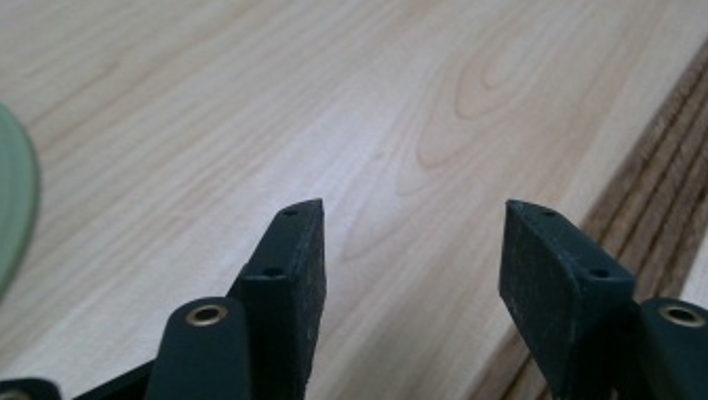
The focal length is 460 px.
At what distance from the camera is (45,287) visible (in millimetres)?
135

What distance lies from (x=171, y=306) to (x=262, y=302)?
72 mm

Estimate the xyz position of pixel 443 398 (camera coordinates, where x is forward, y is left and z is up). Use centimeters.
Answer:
(11.9, -2.4, -5.3)

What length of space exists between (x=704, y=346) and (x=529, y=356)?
0.230 ft

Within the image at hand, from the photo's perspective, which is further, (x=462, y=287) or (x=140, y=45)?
(x=140, y=45)

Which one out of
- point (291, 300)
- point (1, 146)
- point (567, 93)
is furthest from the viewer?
point (567, 93)

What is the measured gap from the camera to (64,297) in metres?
0.13

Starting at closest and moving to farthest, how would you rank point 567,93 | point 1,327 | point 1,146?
point 1,327 < point 1,146 < point 567,93

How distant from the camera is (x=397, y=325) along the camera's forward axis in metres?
0.13

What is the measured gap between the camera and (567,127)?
0.18m

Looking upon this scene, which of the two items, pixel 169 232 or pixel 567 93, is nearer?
pixel 169 232

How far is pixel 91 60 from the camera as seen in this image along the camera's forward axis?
0.19m

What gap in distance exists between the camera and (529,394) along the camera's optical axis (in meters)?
0.12

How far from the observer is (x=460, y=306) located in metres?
0.13

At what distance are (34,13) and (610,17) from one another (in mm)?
264

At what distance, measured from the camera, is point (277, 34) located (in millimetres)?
203

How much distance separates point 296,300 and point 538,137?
0.13m

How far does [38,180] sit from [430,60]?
0.503 ft

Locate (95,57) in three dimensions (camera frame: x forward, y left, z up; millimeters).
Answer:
(192, 106, 58)

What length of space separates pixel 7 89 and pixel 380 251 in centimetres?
15.7

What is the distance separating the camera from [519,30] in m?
0.21

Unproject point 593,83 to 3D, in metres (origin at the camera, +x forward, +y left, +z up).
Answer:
(0.190, -0.101, 0.049)
